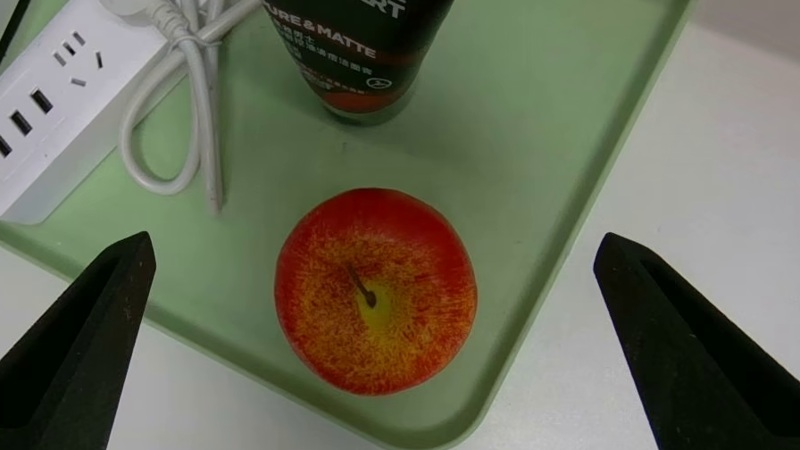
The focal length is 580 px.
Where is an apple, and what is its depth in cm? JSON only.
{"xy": [375, 281], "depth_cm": 20.4}
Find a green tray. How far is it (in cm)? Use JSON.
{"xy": [498, 147], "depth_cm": 25.9}
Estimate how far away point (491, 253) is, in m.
0.261
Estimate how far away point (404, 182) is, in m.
0.266
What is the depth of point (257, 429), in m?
0.282
